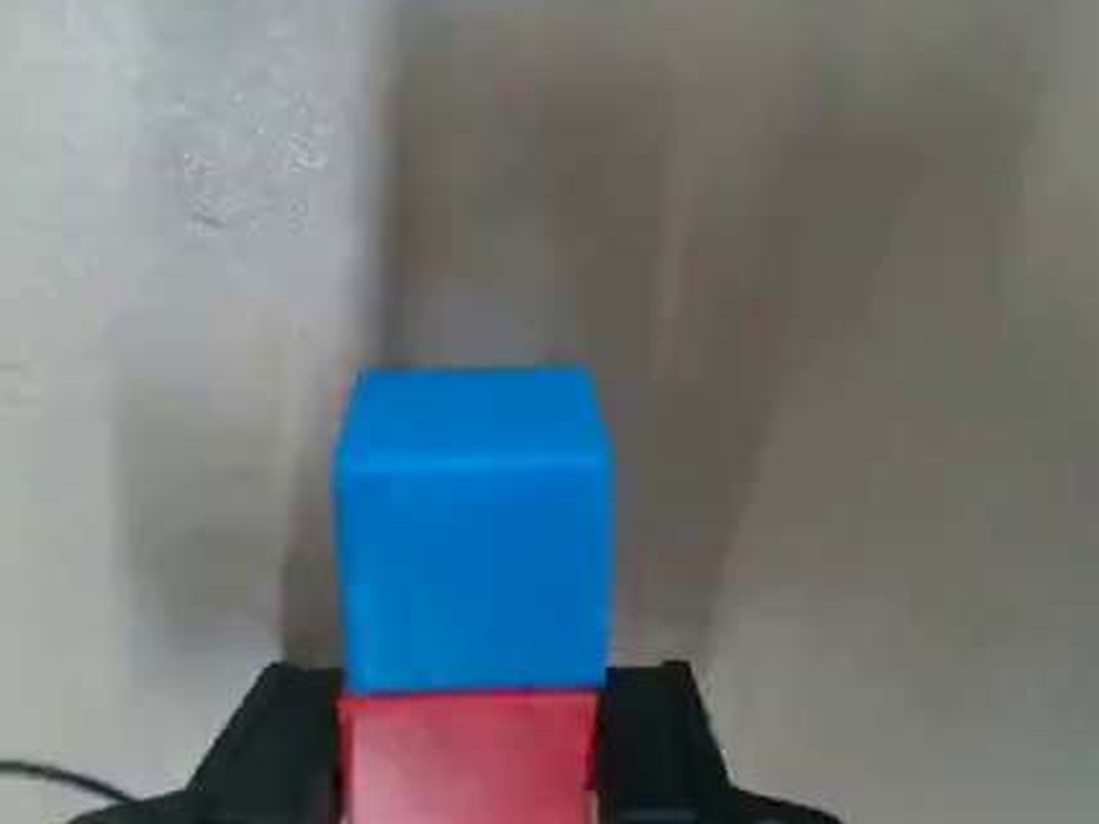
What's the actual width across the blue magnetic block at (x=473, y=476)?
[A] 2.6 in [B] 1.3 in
B
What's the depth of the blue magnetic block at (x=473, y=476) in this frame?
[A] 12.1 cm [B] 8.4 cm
A
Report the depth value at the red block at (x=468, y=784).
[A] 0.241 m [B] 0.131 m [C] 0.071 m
B
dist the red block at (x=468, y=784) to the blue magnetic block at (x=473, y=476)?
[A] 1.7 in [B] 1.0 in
A
